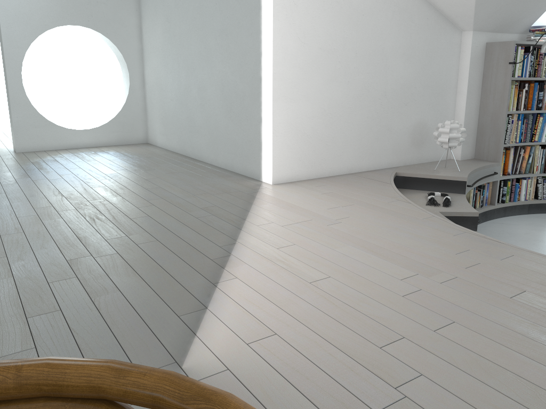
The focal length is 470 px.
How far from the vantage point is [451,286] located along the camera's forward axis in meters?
2.23

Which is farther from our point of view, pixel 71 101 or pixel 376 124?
pixel 71 101

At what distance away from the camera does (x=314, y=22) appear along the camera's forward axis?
4.25m

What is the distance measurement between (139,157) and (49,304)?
3.87 meters

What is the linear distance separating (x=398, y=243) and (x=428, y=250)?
18 cm

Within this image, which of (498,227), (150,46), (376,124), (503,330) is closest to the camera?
(503,330)

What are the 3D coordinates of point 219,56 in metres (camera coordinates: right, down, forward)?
(-0.55, -1.38, 4.86)

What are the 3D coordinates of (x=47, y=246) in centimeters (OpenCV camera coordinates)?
(-131, 33, 274)

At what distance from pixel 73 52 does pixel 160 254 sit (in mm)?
8682

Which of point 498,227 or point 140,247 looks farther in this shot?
point 498,227

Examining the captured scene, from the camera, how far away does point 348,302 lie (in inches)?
81.8

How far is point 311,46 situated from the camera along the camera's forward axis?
4.29 metres

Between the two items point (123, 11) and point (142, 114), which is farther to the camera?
point (142, 114)

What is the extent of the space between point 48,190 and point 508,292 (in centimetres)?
360

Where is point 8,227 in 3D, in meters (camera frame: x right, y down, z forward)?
(-1.73, 0.24, 3.10)

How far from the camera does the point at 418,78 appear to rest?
5148mm

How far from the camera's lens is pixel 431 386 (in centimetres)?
151

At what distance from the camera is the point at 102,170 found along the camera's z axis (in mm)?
4963

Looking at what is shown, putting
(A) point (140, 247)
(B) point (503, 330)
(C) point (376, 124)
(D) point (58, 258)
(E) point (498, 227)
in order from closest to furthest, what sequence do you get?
(B) point (503, 330), (D) point (58, 258), (A) point (140, 247), (C) point (376, 124), (E) point (498, 227)

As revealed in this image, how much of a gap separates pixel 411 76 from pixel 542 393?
4.11m

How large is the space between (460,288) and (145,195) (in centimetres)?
264

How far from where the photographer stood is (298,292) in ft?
7.13

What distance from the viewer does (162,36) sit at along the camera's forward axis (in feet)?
19.9
